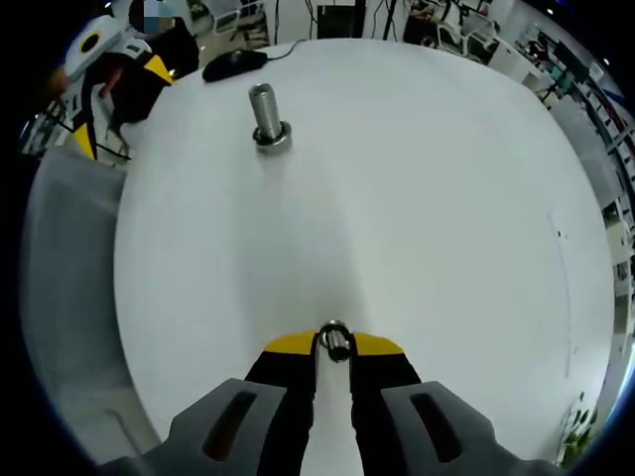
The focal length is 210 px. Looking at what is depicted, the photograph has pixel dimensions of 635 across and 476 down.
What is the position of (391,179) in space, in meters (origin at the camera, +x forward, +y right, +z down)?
(0.173, 0.058, -0.055)

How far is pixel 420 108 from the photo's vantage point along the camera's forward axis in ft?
0.673

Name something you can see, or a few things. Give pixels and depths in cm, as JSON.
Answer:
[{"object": "small silver metal bolt", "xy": [335, 339], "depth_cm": 11.8}, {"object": "white tabletop", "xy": [417, 198], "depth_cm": 16.9}]

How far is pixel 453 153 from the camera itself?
0.186m

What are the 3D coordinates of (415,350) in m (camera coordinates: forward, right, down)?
(0.136, 0.069, 0.082)

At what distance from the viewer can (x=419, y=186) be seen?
0.172m

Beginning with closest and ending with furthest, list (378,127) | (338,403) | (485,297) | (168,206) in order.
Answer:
(338,403) < (485,297) < (168,206) < (378,127)

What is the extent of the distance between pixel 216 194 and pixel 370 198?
0.135 metres

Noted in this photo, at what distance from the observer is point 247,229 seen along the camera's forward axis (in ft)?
0.526

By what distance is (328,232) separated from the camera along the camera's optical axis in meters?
0.160

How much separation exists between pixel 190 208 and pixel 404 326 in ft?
0.681

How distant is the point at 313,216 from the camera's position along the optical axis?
163 millimetres

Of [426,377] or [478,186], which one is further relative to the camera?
[478,186]

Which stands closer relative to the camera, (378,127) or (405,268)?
(405,268)

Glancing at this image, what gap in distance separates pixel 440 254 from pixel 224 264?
0.571 ft

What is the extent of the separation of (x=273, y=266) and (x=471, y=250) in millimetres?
171

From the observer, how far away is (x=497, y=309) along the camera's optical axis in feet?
0.466

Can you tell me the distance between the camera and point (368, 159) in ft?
0.588
